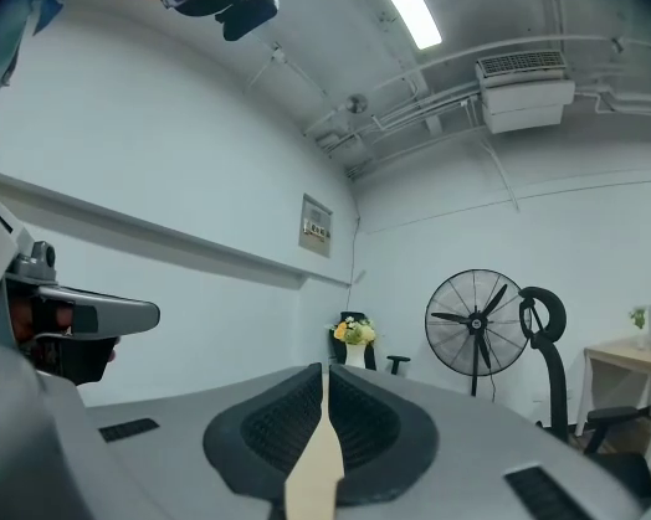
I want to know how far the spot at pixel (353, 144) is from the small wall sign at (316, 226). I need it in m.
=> 1.238 m
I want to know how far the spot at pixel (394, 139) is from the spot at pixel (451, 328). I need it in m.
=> 2.389 m
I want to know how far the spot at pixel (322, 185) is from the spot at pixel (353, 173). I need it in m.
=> 0.796 m
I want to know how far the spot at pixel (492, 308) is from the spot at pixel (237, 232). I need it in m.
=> 1.916 m
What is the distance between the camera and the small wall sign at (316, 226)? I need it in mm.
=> 1926 mm
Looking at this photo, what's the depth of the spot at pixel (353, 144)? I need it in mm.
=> 2166 mm
